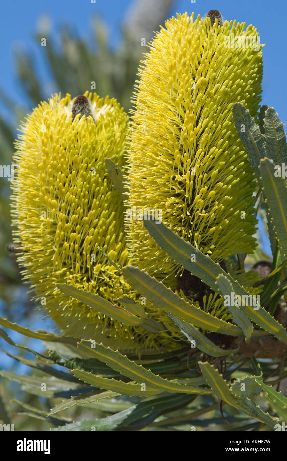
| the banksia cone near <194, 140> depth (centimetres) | 34 |
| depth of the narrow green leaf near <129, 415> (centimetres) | 38 |
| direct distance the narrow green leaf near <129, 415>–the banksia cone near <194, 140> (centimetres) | 16 |
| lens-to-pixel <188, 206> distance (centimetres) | 35 |
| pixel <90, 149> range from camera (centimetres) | 37 |
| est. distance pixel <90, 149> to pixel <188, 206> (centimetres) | 7 |
